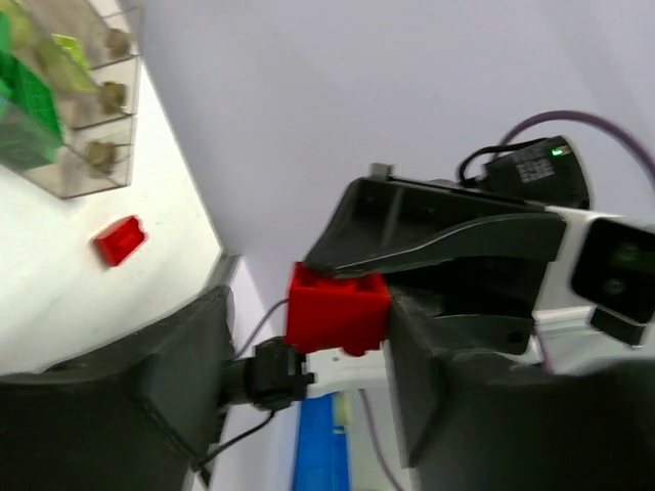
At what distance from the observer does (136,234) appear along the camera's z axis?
432mm

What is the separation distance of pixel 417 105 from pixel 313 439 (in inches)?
29.33

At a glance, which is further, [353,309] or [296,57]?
[296,57]

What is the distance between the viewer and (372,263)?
0.475 ft

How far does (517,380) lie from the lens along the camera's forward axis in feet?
0.206

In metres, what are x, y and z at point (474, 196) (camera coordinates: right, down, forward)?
(0.073, -0.025, 0.190)

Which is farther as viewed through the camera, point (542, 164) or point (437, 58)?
point (437, 58)

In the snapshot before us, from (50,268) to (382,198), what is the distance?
0.299 metres

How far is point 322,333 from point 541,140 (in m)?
0.220

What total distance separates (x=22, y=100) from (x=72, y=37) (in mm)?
148

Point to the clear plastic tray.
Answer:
[82,154]

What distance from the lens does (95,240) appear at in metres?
0.391

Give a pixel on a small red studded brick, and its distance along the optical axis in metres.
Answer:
(338, 308), 0.129 metres

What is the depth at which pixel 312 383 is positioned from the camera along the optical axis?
0.498 metres

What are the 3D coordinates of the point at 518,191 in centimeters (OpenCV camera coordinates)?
(12.6, -3.7, 25.4)

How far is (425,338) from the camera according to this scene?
0.092 m

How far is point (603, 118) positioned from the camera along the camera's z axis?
64.1 centimetres

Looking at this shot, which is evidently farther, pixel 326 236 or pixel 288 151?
pixel 288 151

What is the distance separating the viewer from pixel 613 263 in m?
0.188
